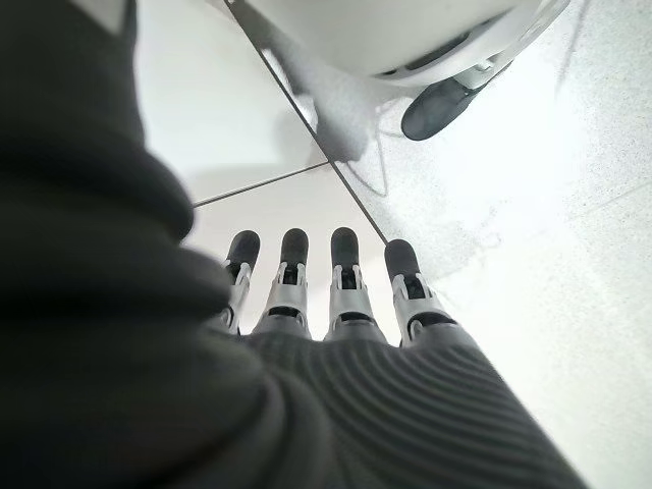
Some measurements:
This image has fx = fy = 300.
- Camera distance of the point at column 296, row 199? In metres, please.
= 0.344
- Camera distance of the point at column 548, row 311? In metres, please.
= 0.504
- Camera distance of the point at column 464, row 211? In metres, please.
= 0.511
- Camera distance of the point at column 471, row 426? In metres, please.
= 0.054
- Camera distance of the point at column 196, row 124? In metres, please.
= 0.274
